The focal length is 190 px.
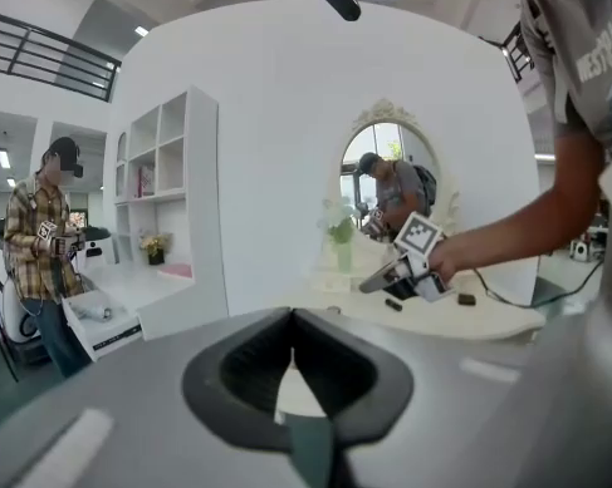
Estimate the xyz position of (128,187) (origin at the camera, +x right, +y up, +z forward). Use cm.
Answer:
(-135.5, 39.4, 105.3)

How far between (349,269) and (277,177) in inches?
24.66

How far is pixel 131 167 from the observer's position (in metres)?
1.036

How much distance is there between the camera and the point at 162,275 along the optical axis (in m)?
1.069

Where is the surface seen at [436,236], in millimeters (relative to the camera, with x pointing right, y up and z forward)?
(242, 8, 321)

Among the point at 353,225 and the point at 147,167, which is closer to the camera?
the point at 353,225

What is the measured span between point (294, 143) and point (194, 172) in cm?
60.5

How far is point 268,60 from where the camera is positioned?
0.872 m

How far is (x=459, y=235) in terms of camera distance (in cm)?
32.0

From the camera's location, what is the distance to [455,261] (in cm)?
31.2

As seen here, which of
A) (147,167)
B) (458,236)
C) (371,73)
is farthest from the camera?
(147,167)

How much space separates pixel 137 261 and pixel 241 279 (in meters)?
0.901

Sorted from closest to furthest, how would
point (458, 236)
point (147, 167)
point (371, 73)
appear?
point (458, 236)
point (371, 73)
point (147, 167)

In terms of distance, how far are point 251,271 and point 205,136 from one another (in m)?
0.919

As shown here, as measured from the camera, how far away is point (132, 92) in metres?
1.240

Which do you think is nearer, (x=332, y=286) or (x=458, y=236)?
(x=458, y=236)

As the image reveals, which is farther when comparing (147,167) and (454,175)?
(147,167)

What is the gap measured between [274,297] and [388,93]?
133.1 centimetres

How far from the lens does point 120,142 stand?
1.022m

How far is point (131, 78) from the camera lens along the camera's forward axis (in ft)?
4.007

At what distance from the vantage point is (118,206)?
114.6 centimetres

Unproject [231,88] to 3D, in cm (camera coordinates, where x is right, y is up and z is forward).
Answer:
(-49.4, 105.8, 97.0)

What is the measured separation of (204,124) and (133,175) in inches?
29.70
